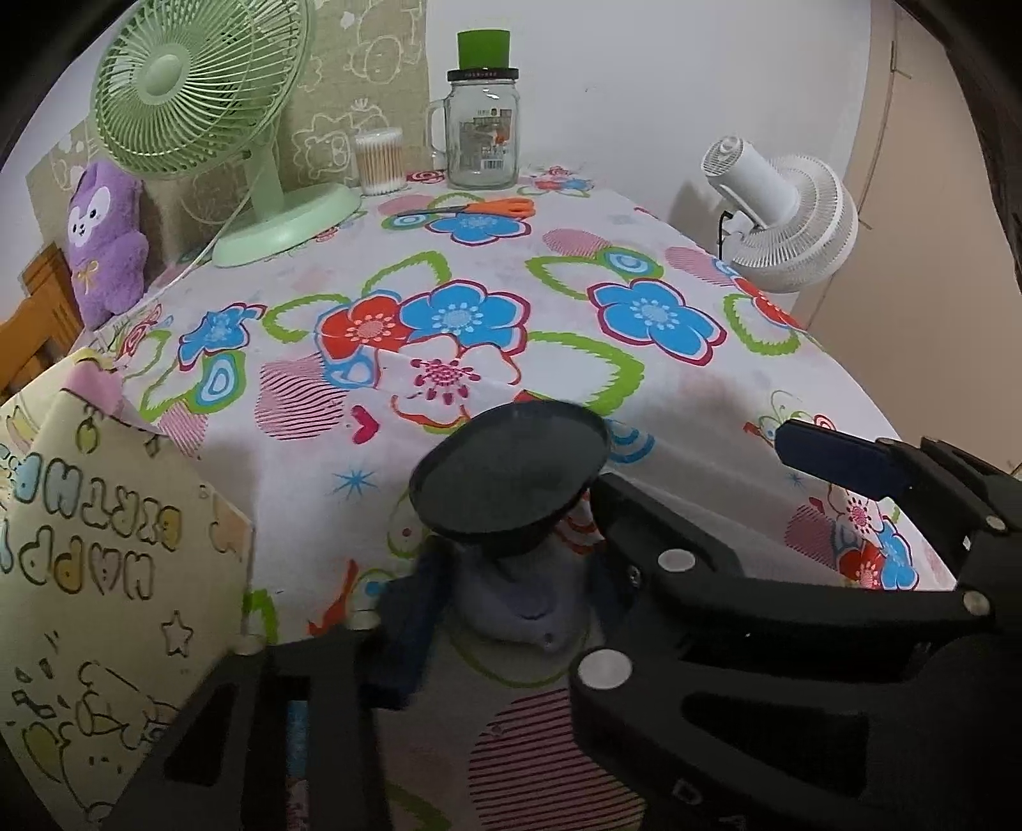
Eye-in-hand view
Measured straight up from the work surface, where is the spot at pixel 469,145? Its height is 2 inches.
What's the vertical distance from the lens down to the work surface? The camera is at 5 inches.
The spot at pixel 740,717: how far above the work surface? Its height is 3 inches.
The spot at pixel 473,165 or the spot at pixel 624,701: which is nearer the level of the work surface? The spot at pixel 473,165 is lower.
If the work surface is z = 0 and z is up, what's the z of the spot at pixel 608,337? It's 0 inches up.
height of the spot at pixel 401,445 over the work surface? It's 0 inches up.
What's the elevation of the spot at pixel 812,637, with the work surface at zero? It's 3 inches up.
